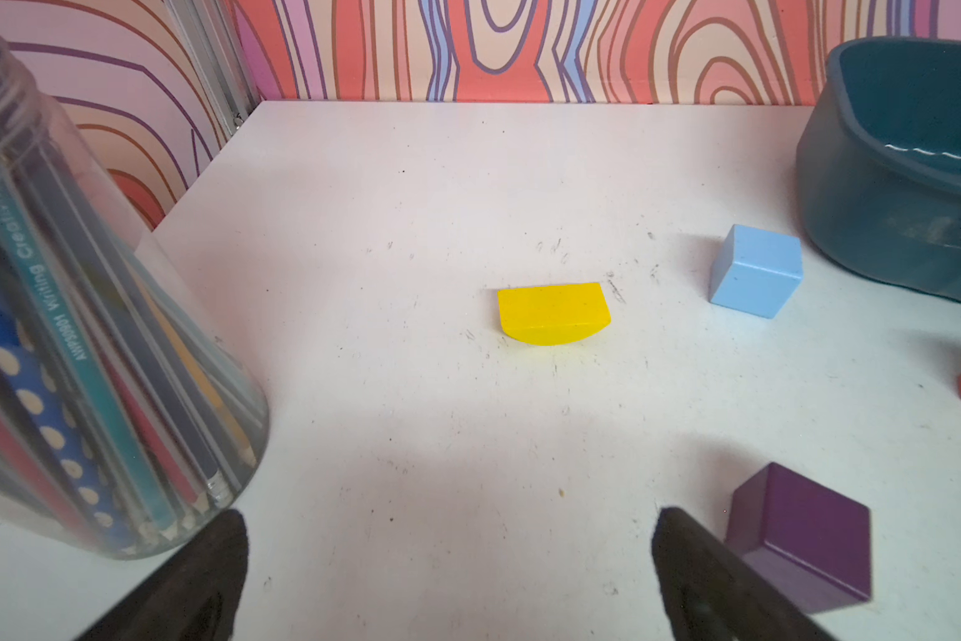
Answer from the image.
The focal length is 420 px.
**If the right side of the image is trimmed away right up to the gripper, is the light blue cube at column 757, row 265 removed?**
yes

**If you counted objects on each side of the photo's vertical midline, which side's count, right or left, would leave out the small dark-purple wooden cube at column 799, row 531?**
left

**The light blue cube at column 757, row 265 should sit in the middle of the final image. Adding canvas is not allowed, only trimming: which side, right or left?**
left

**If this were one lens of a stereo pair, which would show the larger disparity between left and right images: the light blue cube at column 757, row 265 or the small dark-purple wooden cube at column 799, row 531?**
the small dark-purple wooden cube

